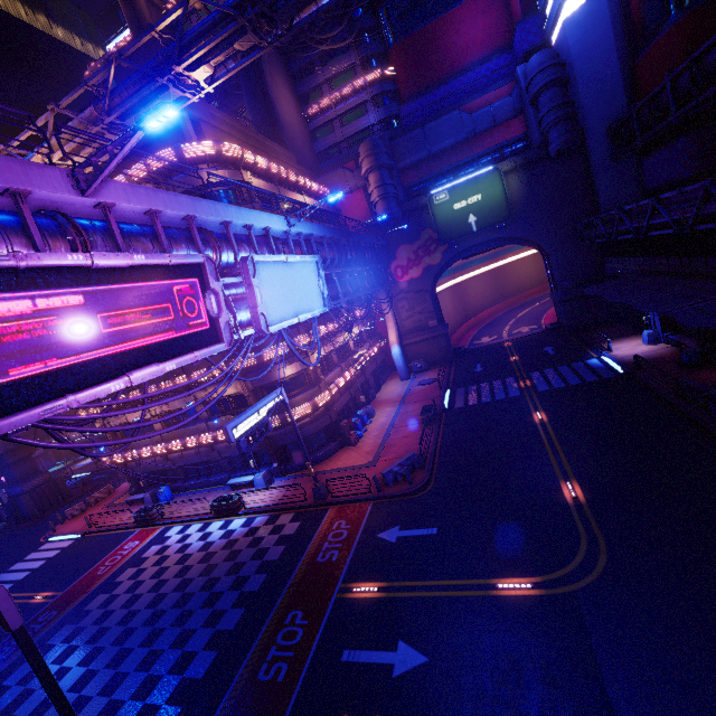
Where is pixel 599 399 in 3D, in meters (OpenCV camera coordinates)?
(15.18, 2.64, 22.55)

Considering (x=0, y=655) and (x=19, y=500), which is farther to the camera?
(x=19, y=500)

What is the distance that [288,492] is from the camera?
23938 mm

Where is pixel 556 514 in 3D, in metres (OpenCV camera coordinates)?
(8.17, 6.42, 14.73)

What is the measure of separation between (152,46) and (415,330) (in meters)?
33.0

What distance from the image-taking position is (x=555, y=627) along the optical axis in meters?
10.6

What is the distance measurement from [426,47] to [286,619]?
58230 mm

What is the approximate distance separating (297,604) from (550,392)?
21.4 m

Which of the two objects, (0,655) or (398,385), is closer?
(0,655)

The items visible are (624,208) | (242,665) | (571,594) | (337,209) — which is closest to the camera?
(571,594)

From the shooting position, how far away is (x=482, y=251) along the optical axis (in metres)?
43.8

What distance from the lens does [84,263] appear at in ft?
25.5

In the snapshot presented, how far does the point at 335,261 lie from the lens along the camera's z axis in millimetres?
24781

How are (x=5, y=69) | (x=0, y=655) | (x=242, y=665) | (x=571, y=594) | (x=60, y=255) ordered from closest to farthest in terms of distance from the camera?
(x=60, y=255) → (x=571, y=594) → (x=242, y=665) → (x=0, y=655) → (x=5, y=69)

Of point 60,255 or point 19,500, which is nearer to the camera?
point 60,255

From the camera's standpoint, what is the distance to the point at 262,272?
14.6m

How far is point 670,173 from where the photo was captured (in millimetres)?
26703

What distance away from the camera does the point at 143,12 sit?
46.5 m

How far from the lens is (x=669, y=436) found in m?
17.0

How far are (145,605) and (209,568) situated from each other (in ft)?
10.3

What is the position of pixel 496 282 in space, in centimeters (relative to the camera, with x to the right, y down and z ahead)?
(2542, -1390, 6588)

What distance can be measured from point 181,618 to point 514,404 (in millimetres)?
23190

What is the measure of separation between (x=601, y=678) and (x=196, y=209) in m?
17.9
